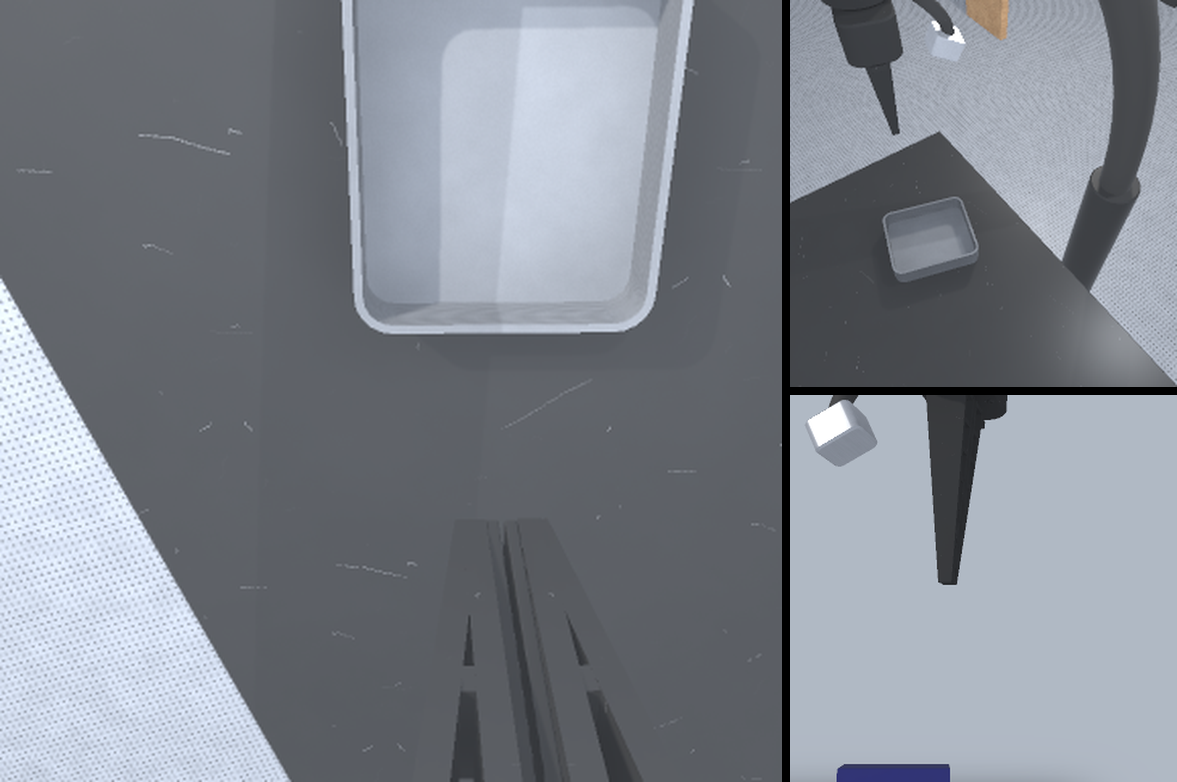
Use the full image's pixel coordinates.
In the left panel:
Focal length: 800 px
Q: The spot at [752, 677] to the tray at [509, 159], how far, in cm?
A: roughly 30.4 cm
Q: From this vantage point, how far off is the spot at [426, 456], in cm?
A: roughly 37.0 cm
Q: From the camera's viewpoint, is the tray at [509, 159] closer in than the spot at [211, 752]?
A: yes
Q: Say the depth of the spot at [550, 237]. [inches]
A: roughly 12.6 in
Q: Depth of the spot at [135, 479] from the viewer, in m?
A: roughly 0.379 m
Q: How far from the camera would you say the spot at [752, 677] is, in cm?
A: roughly 42.3 cm
